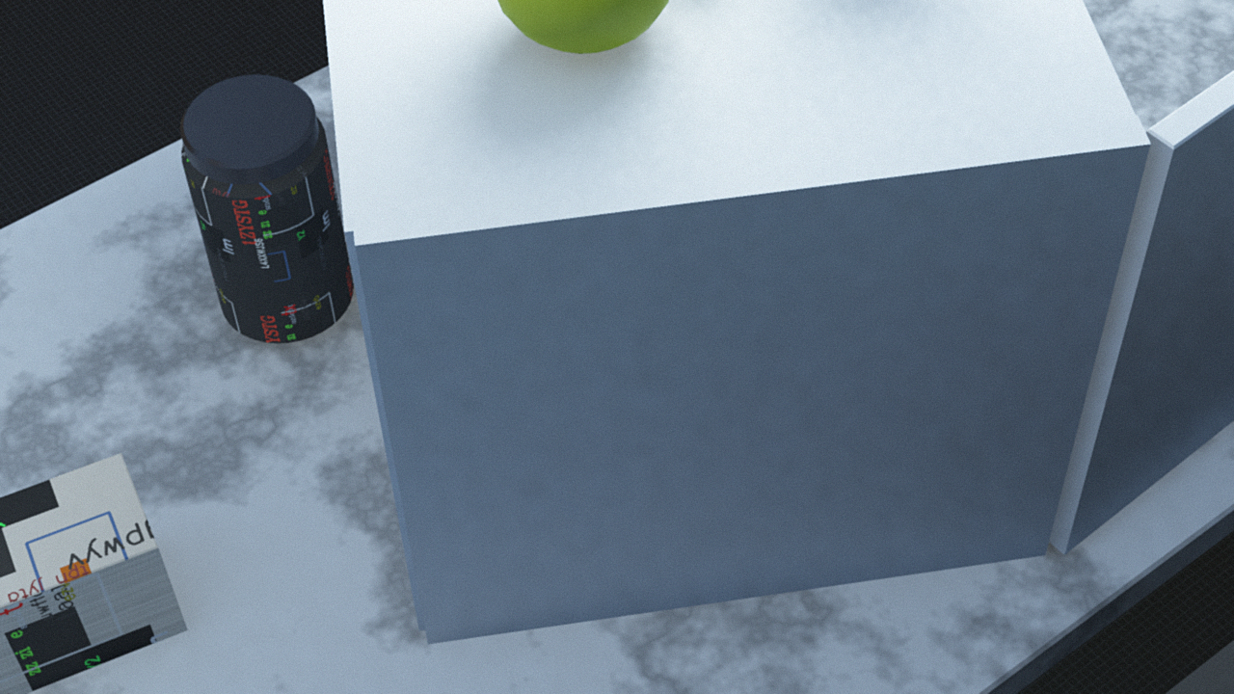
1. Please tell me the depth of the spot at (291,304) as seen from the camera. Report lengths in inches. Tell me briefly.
The spot at (291,304) sits about 42.4 in away.
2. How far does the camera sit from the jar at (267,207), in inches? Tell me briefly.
Estimated at 40.1 in.
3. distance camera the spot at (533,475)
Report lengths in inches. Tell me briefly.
About 35.0 in from the camera.
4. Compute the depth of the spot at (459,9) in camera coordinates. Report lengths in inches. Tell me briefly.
About 33.3 in from the camera.
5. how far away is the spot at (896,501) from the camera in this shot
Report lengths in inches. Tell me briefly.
I'd say 37.4 in.
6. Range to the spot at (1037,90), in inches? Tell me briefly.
That's 31.7 in.
